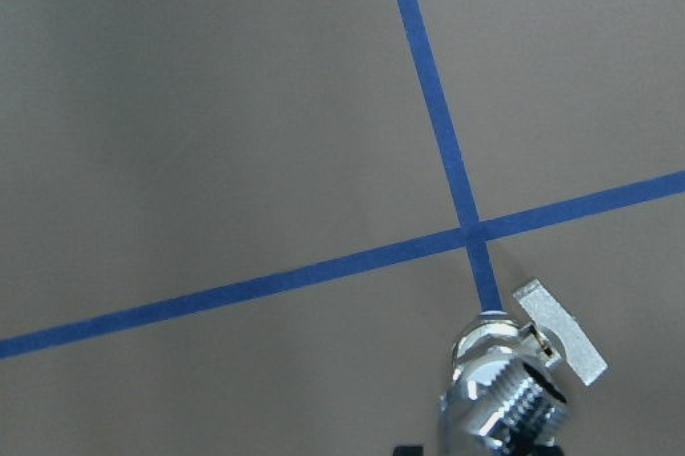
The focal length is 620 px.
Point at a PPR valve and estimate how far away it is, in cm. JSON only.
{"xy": [511, 395], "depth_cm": 17.0}
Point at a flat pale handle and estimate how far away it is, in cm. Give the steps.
Position in the image: (561, 332)
Edges: (525, 285), (598, 376)
Size in pixels = √((598 - 525)² + (376 - 285)²) = 117 px
Actual size ≈ 4.9 cm
Distance from the camera = focal length · actual size / size in pixels = 620 · 4.9 / 117 = 26.0 cm
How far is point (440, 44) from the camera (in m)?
0.31
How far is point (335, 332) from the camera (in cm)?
31.4
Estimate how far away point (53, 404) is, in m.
0.33
